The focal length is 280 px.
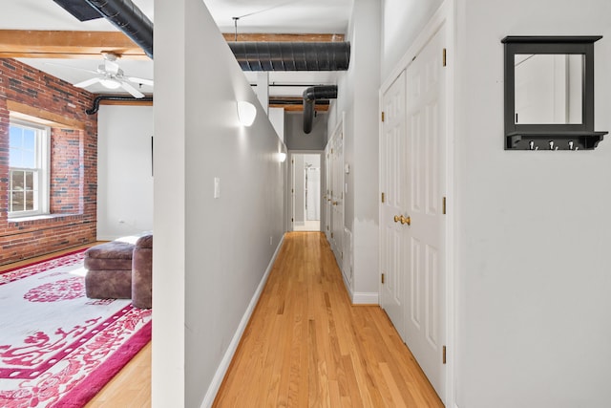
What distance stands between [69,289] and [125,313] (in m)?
1.19

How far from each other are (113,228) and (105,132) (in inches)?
86.2

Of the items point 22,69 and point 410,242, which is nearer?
point 410,242

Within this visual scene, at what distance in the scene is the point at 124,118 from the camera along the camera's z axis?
6434 mm

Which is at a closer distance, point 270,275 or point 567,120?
point 567,120

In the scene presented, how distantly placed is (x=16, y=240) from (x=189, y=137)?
547cm

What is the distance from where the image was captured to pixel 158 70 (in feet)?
3.98

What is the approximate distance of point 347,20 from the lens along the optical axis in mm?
3746

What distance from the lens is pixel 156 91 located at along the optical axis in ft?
4.00

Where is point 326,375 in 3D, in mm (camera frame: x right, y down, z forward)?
(133, 1104, 1825)

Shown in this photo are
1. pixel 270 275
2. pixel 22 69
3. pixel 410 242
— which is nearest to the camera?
pixel 410 242

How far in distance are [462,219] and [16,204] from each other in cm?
709

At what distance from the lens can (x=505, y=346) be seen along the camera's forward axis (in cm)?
134

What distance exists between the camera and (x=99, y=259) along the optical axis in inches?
117

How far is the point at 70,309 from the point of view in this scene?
2770 mm

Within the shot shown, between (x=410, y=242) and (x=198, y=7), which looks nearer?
(x=198, y=7)

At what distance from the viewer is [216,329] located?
168 centimetres

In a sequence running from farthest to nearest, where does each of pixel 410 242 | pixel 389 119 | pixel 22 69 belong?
pixel 22 69
pixel 389 119
pixel 410 242

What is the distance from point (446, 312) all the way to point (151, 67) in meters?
5.98

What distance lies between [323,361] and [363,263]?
125 centimetres

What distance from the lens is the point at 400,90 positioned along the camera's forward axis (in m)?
2.33

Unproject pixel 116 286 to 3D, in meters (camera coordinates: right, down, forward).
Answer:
(-2.01, 0.88, 3.01)

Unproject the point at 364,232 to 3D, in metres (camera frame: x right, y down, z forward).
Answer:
(0.63, 0.31, 3.02)
